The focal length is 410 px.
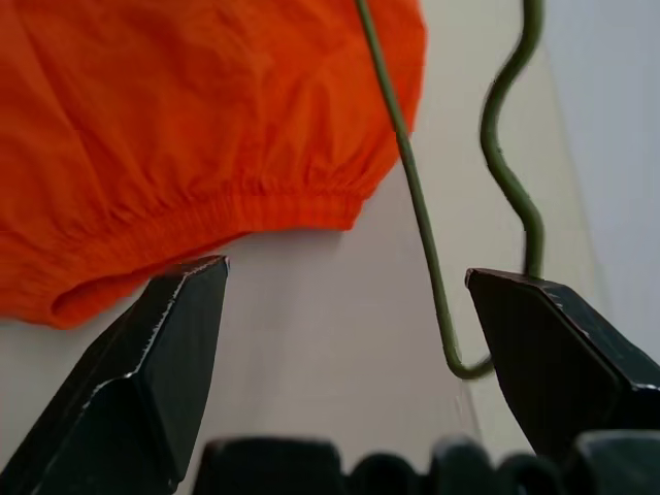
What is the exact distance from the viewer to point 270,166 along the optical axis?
10.85 inches

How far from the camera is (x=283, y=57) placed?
1.002ft

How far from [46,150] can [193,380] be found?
186 millimetres

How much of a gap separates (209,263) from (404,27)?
36.5 centimetres

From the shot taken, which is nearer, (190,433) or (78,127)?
(190,433)

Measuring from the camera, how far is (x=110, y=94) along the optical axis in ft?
0.757

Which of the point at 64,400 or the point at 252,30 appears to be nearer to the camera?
the point at 64,400

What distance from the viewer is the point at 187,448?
7.0 centimetres

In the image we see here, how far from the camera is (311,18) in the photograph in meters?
0.330

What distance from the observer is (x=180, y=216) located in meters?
0.240

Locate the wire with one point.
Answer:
(423, 228)

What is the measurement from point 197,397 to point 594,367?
0.219 ft

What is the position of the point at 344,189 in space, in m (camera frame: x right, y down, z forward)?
(0.015, -0.043, 0.305)

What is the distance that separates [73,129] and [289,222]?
0.443ft

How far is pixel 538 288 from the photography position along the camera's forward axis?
0.074 metres

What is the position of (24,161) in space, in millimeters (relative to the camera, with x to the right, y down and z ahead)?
(-145, -41, 194)

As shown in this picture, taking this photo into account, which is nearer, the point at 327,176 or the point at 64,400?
the point at 64,400

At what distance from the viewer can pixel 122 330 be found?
6.3 cm
